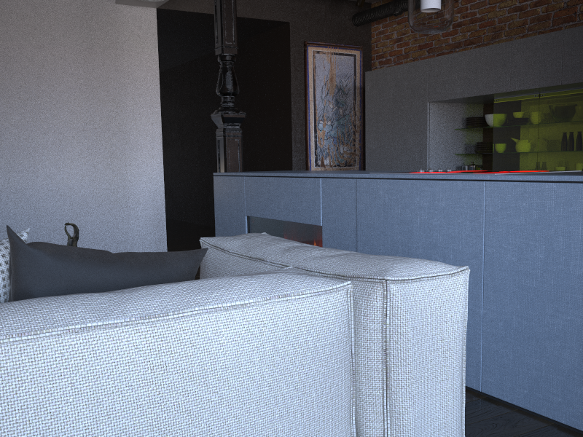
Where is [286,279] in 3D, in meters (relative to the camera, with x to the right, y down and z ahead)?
(-0.01, 0.13, 1.36)

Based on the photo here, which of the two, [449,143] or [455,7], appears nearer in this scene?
[449,143]

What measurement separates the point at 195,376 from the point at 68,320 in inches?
9.6

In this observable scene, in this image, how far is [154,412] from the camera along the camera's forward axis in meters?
1.12

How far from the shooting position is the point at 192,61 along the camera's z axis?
9562 millimetres

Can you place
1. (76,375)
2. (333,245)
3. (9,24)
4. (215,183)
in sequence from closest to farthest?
(76,375), (333,245), (215,183), (9,24)

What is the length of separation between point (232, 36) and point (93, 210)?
2.42 m

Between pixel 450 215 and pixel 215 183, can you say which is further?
pixel 215 183

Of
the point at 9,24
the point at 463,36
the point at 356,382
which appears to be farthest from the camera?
the point at 463,36

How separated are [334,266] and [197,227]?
7.80m

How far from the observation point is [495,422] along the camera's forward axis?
2.20 metres

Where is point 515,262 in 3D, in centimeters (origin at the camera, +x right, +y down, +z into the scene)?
(79, 16, 228)

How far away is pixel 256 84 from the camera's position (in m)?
7.91

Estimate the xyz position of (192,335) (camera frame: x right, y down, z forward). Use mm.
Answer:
(-183, 215, 1177)

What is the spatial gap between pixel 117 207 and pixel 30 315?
17.6 ft

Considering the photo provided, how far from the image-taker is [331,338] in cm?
133

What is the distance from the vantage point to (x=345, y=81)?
750cm

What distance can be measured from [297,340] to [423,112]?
5.01 metres

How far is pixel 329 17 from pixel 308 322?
659cm

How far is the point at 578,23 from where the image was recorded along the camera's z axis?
17.6 ft

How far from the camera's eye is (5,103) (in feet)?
18.9

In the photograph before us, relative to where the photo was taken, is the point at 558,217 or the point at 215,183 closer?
the point at 558,217

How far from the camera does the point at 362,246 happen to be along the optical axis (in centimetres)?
305
